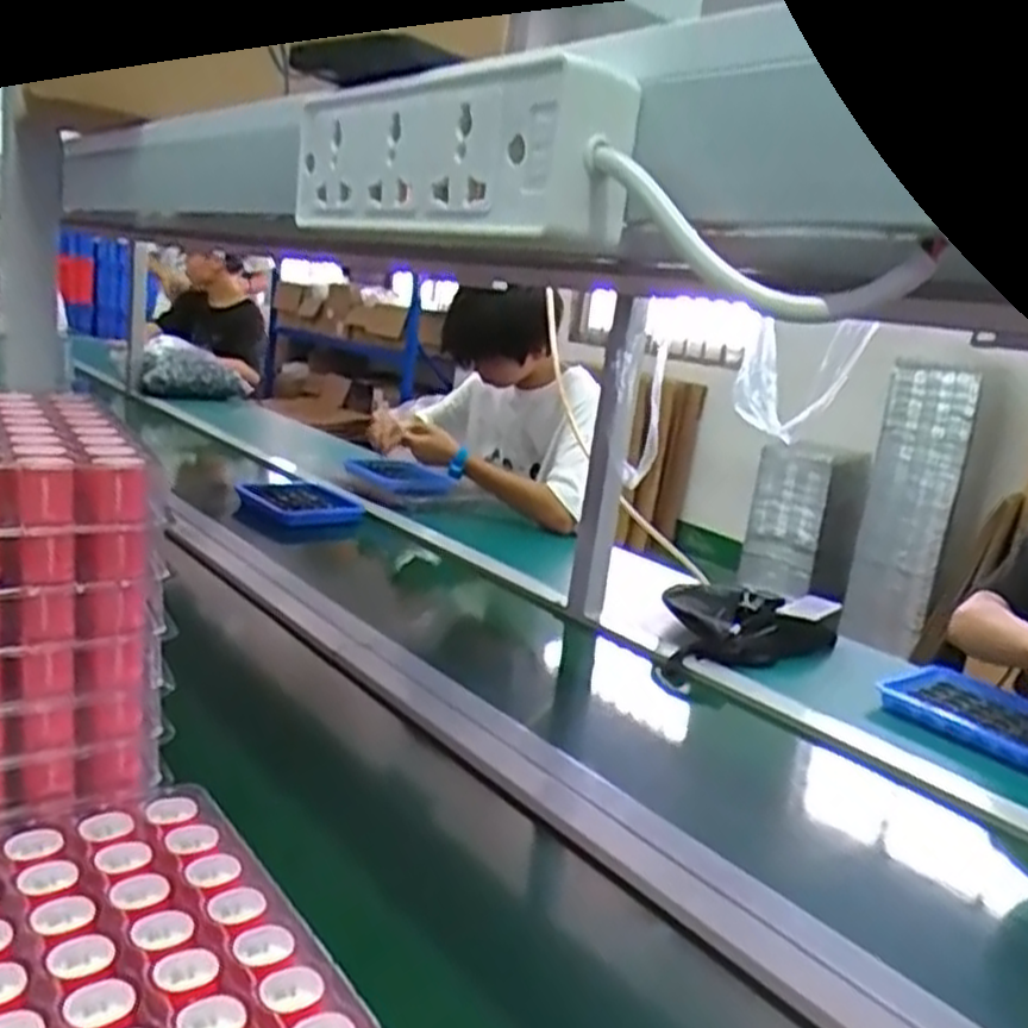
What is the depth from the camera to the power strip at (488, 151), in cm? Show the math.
Edge pixels: (300, 126), (633, 151)
True size parallel to the image plane ~ 11.7 cm
Size in the image = sqrt((633 - 300)**2 + (151 - 126)**2) = 334 px
Focal length ~ 930 px
Depth = focal length * true size / size in the image = 930 * 11.7 / 334 = 32.6 cm
